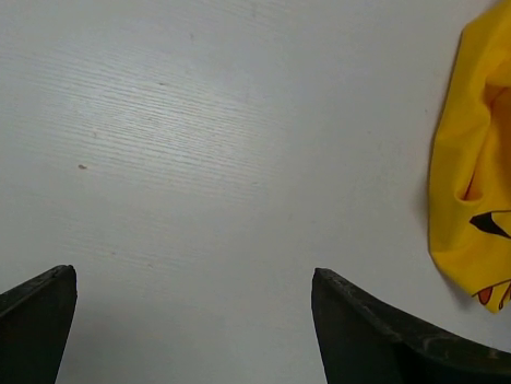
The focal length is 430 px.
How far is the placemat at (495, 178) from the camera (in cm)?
44.0
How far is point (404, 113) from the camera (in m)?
0.437
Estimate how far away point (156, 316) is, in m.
0.392
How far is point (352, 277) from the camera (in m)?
0.436
